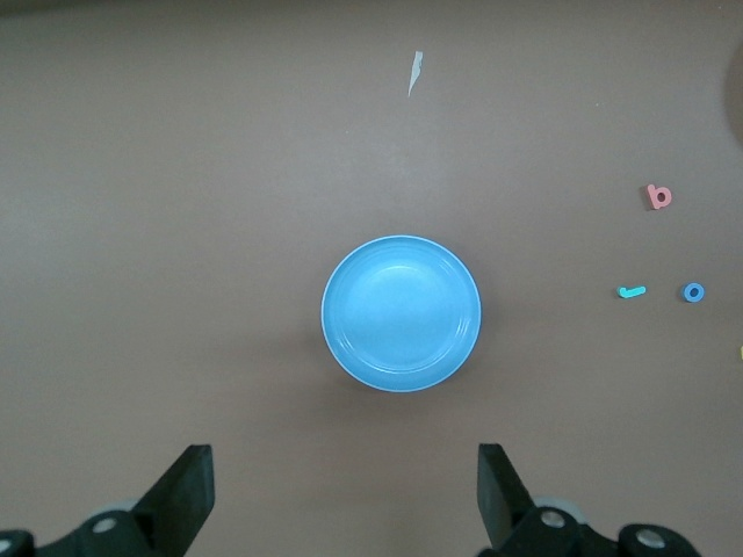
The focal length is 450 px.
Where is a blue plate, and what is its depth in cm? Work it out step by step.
Pixel: (401, 301)
Endpoints: (322, 313), (480, 313)
Apparent span = 480 - 322 = 158 px
True span: about 19.5 cm
Depth = focal length * true span / apparent span = 450 * 19.5 / 158 = 55.5 cm
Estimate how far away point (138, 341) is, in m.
0.587
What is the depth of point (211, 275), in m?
0.576
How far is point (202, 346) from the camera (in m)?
0.587
